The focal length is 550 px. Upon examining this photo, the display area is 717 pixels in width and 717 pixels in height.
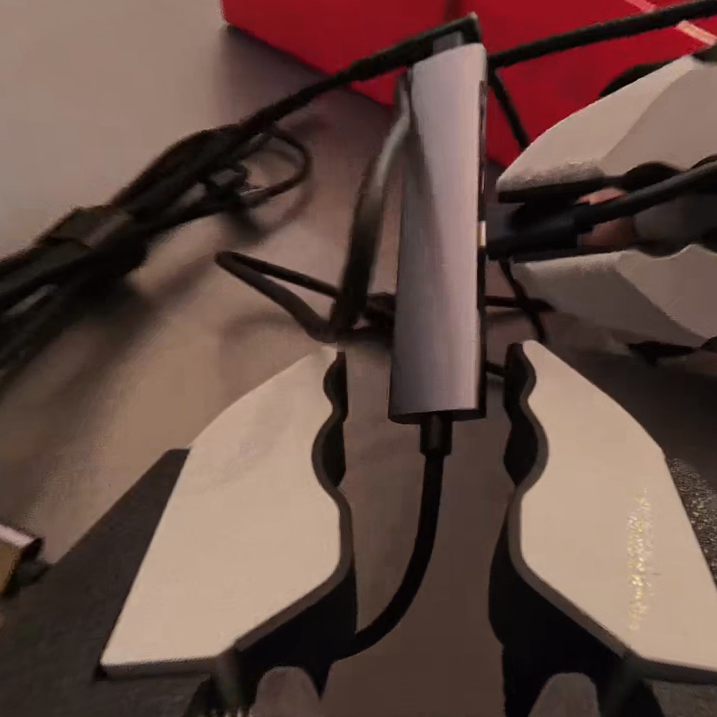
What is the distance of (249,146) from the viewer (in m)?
0.283

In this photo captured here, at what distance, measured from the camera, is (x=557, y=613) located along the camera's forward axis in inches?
2.46

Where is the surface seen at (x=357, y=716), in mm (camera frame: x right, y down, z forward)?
(2, 100, 148)

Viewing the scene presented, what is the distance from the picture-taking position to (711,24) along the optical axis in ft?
1.053

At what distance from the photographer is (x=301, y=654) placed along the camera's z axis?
0.228 ft

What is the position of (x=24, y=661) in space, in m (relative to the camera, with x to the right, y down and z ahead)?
(-0.036, 0.034, 0.065)

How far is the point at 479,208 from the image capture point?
0.124 metres

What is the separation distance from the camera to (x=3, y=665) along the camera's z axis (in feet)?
0.214

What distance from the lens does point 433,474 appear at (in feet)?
0.378

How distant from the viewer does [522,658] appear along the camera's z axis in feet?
0.231

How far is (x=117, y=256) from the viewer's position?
0.205 m
